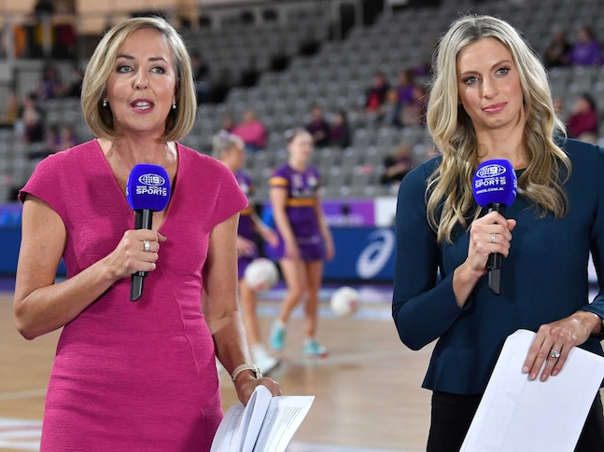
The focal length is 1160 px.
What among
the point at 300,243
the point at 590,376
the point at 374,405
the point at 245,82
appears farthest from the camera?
the point at 245,82

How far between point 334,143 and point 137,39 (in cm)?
1761

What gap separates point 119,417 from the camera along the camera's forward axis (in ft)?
9.27

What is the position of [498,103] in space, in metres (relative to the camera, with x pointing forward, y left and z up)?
(2.97, -0.50, 0.31)

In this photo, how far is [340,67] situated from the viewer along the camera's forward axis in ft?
76.9

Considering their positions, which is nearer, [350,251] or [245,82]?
[350,251]

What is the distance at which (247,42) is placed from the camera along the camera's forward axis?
26390 mm

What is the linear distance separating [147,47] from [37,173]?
0.43m

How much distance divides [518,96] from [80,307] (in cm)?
123

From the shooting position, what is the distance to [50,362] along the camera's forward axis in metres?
10.2

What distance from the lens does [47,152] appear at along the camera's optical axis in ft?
77.8

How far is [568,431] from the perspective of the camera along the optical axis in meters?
2.77

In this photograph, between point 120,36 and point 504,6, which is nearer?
point 120,36

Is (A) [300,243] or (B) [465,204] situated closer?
(B) [465,204]

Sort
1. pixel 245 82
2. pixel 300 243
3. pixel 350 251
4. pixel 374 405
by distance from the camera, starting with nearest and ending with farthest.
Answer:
1. pixel 374 405
2. pixel 300 243
3. pixel 350 251
4. pixel 245 82

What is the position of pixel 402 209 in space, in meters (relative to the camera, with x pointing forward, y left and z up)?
(3.07, -0.27, 0.04)

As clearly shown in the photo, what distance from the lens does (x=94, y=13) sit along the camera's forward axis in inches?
1153

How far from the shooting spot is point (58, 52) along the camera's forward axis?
29185 mm

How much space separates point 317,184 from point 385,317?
9.39 ft

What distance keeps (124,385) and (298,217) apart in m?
7.96

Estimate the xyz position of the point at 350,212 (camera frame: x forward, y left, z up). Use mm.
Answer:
(18047, -752, 202)

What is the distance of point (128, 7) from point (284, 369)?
2194cm

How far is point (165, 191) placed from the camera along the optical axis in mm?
2795
